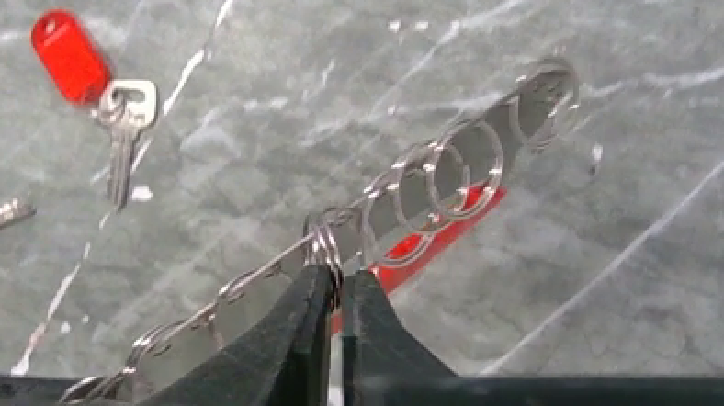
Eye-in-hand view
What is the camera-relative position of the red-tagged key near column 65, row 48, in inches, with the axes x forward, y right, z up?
(12.0, -5.0, 2.4)
